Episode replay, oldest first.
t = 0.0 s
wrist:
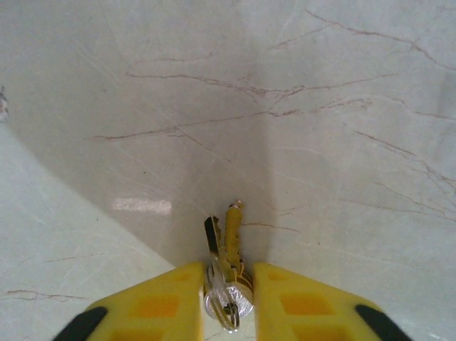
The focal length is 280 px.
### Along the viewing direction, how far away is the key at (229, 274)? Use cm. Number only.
8.5

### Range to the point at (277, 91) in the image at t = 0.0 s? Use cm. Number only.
7.6

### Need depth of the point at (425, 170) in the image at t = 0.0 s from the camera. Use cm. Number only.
7.7

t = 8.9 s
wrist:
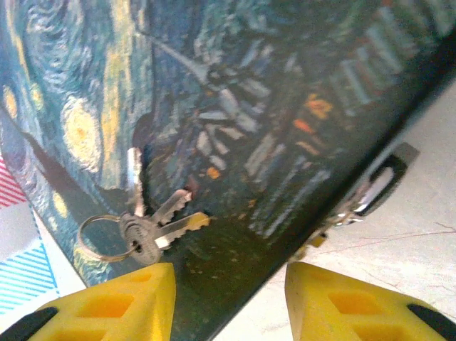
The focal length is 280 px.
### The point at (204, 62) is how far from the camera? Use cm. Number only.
6.7

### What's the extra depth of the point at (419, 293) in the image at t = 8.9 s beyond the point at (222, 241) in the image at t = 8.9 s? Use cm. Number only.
5.3

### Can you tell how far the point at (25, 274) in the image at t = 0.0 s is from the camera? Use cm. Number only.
10.6

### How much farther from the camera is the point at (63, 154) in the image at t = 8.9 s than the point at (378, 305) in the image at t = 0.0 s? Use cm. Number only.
3.8

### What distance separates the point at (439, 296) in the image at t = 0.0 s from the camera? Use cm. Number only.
8.7

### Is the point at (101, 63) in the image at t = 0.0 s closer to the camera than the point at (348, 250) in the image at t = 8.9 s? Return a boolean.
true

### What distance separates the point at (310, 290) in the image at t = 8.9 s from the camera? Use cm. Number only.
7.0

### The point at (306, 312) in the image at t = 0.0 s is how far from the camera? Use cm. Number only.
6.8

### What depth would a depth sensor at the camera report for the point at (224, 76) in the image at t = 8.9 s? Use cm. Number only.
6.4

